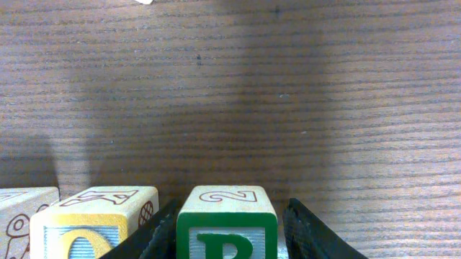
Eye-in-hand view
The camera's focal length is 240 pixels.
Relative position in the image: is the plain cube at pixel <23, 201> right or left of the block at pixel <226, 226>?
left
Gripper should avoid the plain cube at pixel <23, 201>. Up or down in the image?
down
